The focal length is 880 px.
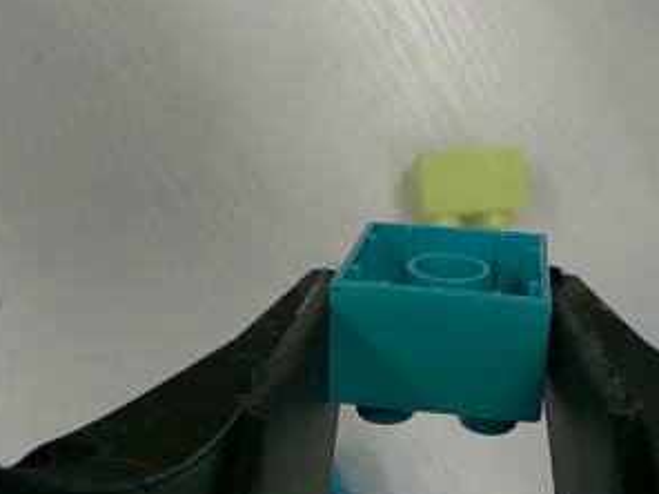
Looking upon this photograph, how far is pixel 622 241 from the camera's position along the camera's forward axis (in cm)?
29.0

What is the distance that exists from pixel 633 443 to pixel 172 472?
39mm

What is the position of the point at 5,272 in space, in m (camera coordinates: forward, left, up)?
(0.280, 0.097, -0.007)

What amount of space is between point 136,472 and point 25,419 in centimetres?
22.3

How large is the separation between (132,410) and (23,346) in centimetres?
20.0

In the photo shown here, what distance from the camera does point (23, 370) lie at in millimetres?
279

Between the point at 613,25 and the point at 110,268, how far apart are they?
186 millimetres

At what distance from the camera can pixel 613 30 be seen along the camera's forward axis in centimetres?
29.3

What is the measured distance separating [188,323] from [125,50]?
89 mm

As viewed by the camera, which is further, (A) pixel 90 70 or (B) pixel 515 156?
(A) pixel 90 70

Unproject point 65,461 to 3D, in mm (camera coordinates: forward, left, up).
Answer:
(75, 21, -17)

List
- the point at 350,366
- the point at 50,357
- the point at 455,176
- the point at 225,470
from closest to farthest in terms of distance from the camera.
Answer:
1. the point at 225,470
2. the point at 350,366
3. the point at 455,176
4. the point at 50,357

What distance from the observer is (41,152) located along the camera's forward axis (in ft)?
0.925

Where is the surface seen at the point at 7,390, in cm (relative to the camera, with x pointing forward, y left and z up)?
(27.8, 9.4, -4.2)

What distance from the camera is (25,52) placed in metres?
0.283

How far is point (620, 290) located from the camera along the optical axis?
0.289m

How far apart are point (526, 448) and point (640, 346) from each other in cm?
19.0

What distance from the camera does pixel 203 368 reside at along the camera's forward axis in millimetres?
103

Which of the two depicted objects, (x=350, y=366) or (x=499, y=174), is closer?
(x=350, y=366)

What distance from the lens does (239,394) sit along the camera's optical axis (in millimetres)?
94

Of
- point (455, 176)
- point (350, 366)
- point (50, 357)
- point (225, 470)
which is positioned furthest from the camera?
point (50, 357)

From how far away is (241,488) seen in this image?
0.262 ft
